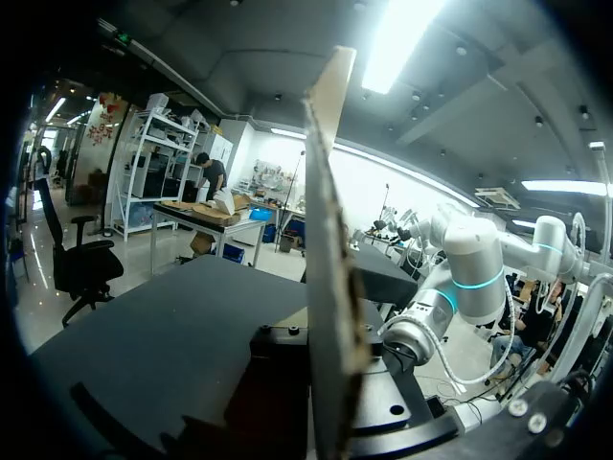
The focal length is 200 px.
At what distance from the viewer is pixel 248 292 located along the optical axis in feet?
1.82

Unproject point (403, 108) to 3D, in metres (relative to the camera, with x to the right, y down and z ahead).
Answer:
(1.601, -2.324, 2.848)

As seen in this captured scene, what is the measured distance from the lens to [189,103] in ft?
9.86

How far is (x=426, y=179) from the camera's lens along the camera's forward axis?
4670 mm

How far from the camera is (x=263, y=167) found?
467.3cm

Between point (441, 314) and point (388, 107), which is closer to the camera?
point (441, 314)

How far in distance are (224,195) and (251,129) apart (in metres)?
3.76

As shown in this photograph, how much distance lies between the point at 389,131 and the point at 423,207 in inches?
87.22

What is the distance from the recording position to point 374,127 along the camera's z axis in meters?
4.15

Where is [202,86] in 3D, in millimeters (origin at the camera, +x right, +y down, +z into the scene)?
(-2123, -2837, 2546)

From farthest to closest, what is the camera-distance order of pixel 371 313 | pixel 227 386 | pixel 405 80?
1. pixel 405 80
2. pixel 371 313
3. pixel 227 386

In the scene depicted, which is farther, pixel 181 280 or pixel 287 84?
pixel 287 84

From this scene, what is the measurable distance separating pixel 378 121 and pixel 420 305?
14.697ft

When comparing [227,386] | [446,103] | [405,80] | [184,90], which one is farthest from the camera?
[184,90]

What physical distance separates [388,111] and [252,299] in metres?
4.03

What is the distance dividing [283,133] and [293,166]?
92.1cm

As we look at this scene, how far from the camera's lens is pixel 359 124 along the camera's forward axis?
13.591ft

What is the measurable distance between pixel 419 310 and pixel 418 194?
17.664ft

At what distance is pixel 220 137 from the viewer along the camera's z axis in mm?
3319

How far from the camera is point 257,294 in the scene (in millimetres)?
561

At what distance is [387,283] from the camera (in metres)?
1.19

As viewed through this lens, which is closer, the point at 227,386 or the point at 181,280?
the point at 227,386

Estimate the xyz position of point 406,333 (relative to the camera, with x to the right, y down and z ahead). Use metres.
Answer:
(0.145, 0.154, 0.270)
